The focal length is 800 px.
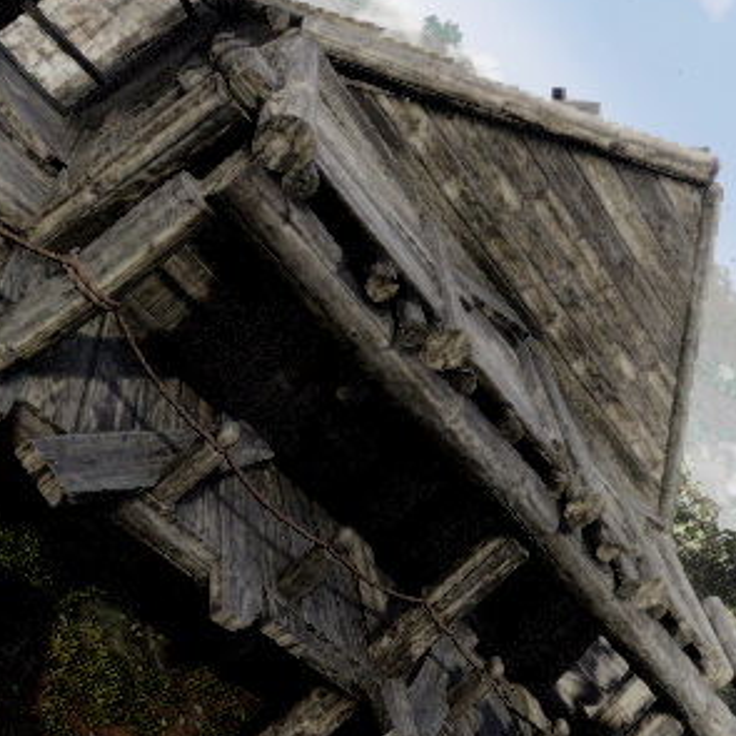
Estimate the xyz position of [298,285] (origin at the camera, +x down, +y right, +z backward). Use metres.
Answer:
(-0.65, -0.52, -6.07)

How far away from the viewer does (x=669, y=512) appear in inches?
456

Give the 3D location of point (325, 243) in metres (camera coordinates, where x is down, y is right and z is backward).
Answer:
(-0.98, -0.32, -6.09)

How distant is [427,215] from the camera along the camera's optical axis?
839 cm

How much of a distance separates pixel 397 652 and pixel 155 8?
69.2 ft

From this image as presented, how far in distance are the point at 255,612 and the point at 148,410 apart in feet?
6.56

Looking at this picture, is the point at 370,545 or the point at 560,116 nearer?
the point at 560,116

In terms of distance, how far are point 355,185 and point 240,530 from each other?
10.4 ft

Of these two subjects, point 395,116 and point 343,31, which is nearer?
point 343,31

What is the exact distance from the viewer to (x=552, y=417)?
816 centimetres

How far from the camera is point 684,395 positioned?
1064cm

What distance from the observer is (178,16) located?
19580 mm

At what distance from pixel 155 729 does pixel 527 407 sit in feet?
15.2

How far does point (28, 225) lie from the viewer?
7153mm

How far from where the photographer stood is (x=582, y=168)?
890cm

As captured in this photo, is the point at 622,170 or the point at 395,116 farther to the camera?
the point at 622,170

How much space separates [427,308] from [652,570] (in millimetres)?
4315

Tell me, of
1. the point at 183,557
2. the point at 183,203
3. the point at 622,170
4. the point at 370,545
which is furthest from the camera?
the point at 370,545

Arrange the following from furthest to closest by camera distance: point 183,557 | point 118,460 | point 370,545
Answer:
point 370,545
point 183,557
point 118,460

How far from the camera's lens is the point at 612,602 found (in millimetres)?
8628

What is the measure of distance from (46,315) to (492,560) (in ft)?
15.1

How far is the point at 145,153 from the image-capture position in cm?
716

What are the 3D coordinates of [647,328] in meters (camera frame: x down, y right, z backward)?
(-0.54, 3.60, -10.08)
